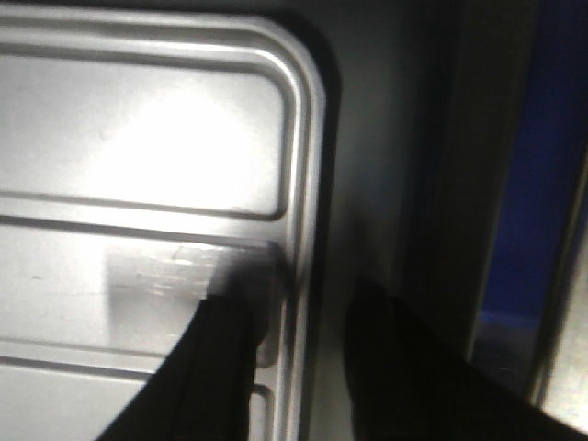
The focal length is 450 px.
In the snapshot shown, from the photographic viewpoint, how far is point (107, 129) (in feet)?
0.361

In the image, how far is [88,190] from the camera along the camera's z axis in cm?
11.5

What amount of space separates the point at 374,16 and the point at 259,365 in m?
0.091

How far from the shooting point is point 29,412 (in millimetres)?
133

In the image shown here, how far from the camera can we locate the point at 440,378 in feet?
0.247

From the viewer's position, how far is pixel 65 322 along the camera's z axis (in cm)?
12.6

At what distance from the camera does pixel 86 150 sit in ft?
0.367

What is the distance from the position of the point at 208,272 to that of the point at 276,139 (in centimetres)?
3.9

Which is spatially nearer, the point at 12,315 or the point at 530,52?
the point at 530,52

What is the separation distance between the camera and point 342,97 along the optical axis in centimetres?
10.4

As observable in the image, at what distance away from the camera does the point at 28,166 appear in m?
0.114

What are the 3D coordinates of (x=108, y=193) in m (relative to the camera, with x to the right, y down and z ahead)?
(-0.046, -0.003, 0.115)

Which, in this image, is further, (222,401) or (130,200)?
(130,200)

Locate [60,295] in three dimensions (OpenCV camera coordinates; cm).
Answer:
(-6.3, 2.5, 12.4)

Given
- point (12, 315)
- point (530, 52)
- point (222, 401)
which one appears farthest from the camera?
point (12, 315)

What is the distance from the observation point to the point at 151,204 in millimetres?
115

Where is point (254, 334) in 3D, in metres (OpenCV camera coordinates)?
(-0.010, 0.032, 0.111)

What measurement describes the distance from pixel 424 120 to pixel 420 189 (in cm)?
1.6

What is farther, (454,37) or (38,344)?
(38,344)

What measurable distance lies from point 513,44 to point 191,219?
8.4cm

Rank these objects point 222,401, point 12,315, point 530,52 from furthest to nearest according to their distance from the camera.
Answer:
point 12,315
point 530,52
point 222,401

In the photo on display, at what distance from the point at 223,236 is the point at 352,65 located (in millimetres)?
52

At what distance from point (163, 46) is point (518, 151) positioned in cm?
8.6
